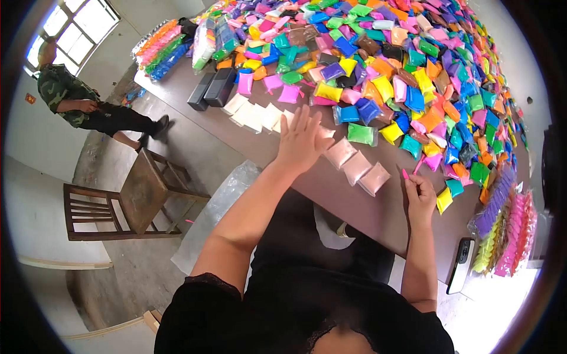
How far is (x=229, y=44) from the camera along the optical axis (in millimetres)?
503

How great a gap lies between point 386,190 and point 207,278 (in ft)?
1.30

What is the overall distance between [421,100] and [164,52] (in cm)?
102.2

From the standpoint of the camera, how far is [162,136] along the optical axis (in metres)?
1.33

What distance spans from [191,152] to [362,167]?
4.104 feet

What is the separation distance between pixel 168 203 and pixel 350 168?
1.32 m

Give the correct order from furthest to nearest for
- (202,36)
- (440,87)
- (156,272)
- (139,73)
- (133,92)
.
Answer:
(133,92), (156,272), (139,73), (202,36), (440,87)

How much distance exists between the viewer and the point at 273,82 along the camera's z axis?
478 millimetres

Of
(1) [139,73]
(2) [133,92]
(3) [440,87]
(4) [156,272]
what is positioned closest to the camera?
(3) [440,87]

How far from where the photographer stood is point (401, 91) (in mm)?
345

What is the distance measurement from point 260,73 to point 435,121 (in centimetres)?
50.9

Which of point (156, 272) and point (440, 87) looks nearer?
point (440, 87)

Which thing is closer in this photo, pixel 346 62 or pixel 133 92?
pixel 346 62

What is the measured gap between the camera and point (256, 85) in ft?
1.68

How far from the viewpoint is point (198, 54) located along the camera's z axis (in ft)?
1.73

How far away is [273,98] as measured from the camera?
19.02 inches

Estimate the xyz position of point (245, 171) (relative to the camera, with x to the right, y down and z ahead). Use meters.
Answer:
(-0.196, 0.002, 0.982)

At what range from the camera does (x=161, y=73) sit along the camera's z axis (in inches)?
24.32

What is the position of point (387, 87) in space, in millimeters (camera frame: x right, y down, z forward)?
(271, -212, 367)

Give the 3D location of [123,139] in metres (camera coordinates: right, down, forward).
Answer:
(-1.404, -0.286, 1.146)

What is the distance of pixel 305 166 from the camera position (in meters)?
0.38

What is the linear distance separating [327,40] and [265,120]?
309 millimetres

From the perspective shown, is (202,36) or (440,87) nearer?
(440,87)
